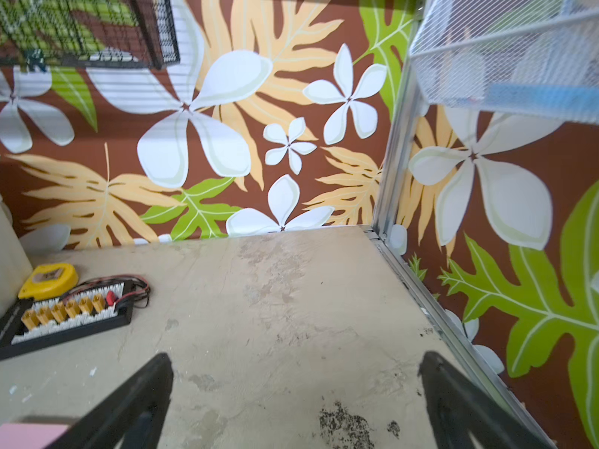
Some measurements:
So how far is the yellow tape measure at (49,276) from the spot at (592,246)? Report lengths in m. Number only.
0.638
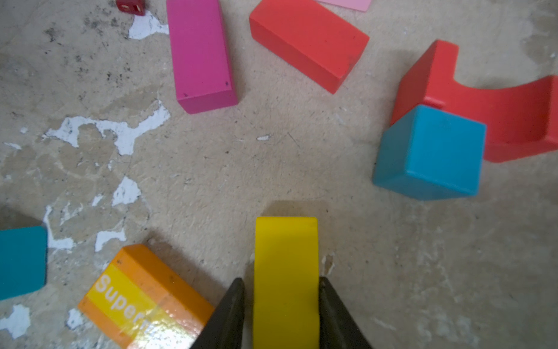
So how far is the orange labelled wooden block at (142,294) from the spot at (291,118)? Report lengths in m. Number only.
0.106
